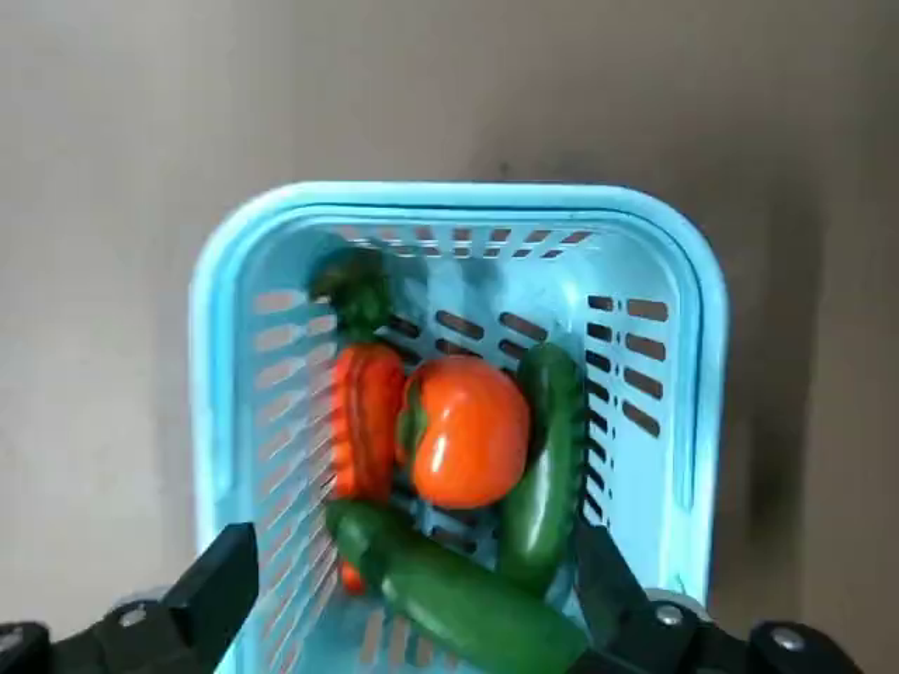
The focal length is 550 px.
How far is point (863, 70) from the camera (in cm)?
33.2
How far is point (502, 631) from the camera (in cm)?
28.5
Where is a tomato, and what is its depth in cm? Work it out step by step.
Pixel: (464, 421)
Edges: (463, 357), (463, 509)
Size in pixels = 509 - 357 = 152 px
Physical size ≈ 8.3 cm
Distance from the camera = focal length × physical size / size in pixels = 550 × 8.3 / 152 = 30.0 cm
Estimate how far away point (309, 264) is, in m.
0.268
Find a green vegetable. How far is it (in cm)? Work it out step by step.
Pixel: (479, 617)
Edges: (422, 632), (467, 559)
Size in pixels = √((467 - 422)² + (632 - 559)²) = 86 px
Physical size ≈ 4.4 cm
Distance from the camera = focal length × physical size / size in pixels = 550 × 4.4 / 86 = 28.1 cm
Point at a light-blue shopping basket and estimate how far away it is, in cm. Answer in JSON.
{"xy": [600, 273], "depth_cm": 29.2}
